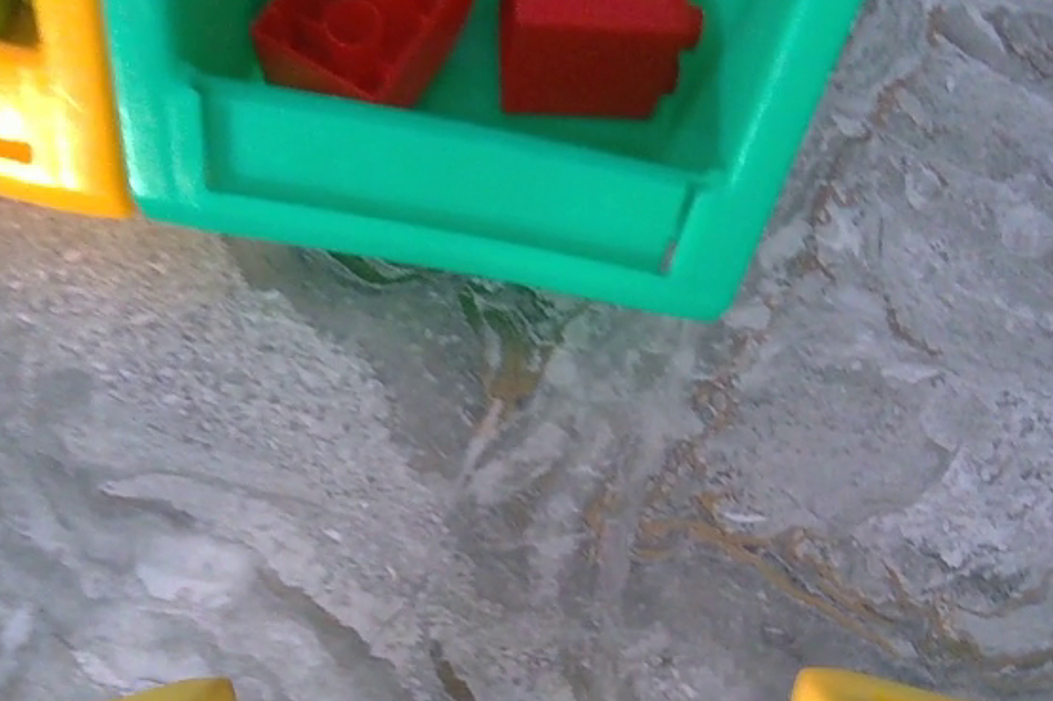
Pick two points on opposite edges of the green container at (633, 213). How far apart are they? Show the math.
True span ≈ 12.1 cm
Edge pixels: (125, 146), (796, 146)
Span in the image = 796 - 125 = 671 px
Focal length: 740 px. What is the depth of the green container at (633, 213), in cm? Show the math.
Depth = focal length * true span / span in the image = 740 * 12.1 / 671 = 13.3 cm
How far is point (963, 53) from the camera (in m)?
0.205
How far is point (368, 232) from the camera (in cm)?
14.4
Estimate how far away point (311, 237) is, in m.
0.145
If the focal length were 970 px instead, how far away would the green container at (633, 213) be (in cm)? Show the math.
Depth = focal length * true span / span in the image = 970 * 12.1 / 671 = 17.5 cm
